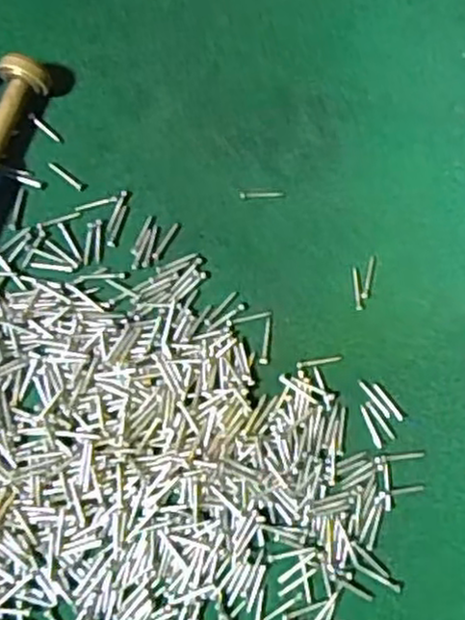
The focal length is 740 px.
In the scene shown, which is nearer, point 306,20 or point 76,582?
point 76,582

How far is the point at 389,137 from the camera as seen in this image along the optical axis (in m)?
0.212

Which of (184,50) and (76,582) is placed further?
(184,50)

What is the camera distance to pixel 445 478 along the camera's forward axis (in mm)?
195

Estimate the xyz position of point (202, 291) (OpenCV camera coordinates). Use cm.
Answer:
(-0.8, -0.5, 20.5)

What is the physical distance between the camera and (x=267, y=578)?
0.626 ft

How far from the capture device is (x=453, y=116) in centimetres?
21.3

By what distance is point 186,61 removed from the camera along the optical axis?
0.217 meters

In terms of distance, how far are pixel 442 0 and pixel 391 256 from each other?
84 mm

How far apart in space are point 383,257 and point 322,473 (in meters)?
0.061

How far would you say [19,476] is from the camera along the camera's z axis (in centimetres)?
19.5

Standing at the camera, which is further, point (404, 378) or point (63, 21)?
point (63, 21)

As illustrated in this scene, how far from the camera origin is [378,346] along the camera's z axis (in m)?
0.202

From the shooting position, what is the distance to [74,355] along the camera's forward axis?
20.0 centimetres

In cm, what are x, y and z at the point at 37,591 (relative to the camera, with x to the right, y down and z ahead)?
(-4.8, 6.9, 19.1)

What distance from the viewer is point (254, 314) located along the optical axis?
204 millimetres

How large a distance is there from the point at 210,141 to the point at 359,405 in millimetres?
86

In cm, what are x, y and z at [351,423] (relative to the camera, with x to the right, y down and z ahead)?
(3.2, 3.0, 19.8)

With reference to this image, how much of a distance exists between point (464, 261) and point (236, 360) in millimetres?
70

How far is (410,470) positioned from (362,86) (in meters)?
0.111
